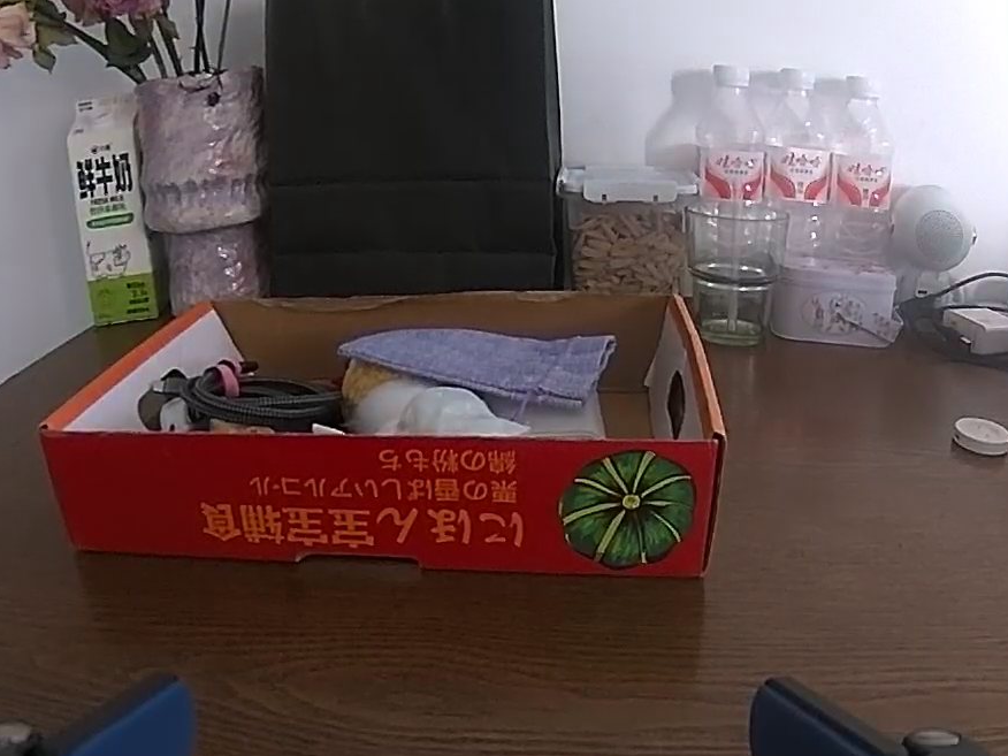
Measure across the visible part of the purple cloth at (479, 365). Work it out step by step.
Physical size ≈ 13.2 cm
Opposite edges: (363, 360), (601, 372)
Apparent size = √((601 − 363)² + (372 − 360)²) = 238 px
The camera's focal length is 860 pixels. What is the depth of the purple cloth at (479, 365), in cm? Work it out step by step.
Distance from the camera = focal length × physical size / apparent size = 860 × 13.2 / 238 = 47.7 cm
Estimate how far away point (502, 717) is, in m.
0.313
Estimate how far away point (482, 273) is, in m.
0.723
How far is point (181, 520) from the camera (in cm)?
40.2
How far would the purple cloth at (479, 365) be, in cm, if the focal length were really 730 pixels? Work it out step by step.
Distance from the camera = focal length × physical size / apparent size = 730 × 13.2 / 238 = 40.5 cm
